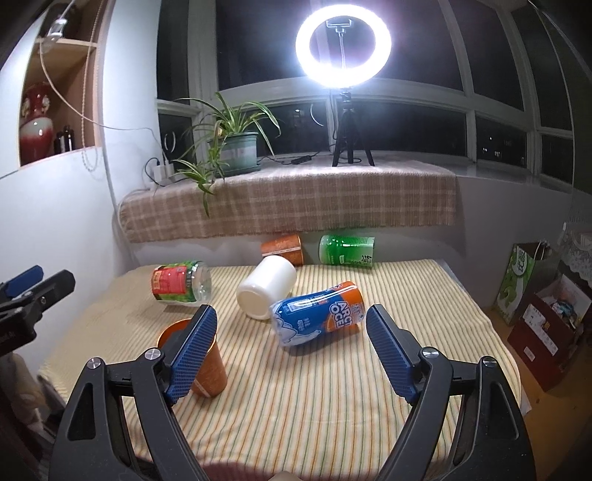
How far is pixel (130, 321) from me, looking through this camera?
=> 345 mm
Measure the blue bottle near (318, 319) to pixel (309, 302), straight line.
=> 25 mm
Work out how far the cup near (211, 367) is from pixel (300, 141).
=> 1181 mm
